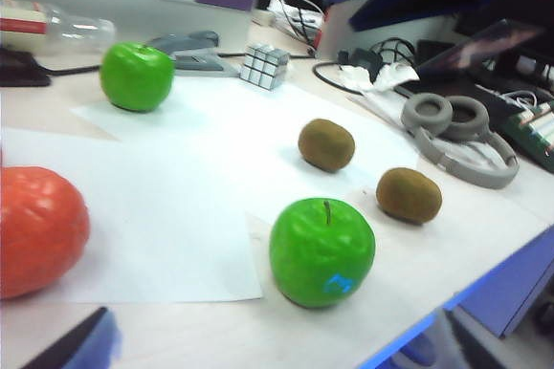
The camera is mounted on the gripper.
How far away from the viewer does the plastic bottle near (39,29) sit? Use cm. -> That's 54.6 centimeters.
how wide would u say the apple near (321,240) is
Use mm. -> I'd say 77 millimeters.
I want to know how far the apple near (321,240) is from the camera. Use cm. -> That's 29.9 centimeters.
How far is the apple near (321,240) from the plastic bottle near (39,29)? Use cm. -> That's roughly 47.5 centimeters.
